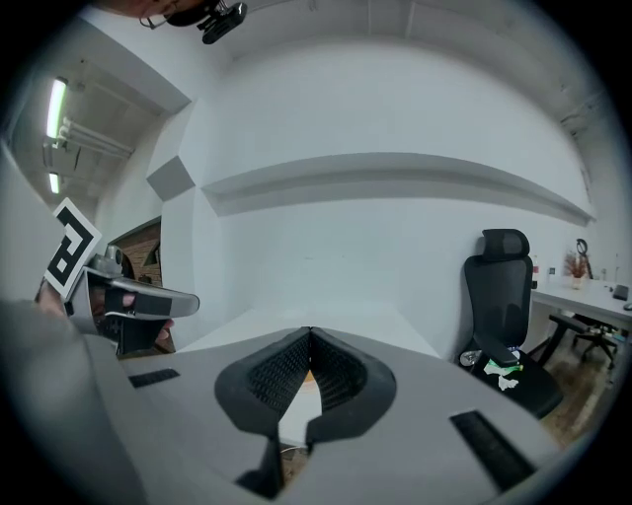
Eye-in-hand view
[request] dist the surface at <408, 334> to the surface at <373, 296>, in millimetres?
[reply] 255
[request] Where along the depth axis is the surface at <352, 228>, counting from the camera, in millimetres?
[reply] 699
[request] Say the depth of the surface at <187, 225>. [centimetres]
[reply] 66.7
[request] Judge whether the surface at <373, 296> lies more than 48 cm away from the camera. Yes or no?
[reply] yes
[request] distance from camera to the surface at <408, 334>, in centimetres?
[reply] 44.1
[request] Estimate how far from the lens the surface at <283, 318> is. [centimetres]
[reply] 66.1
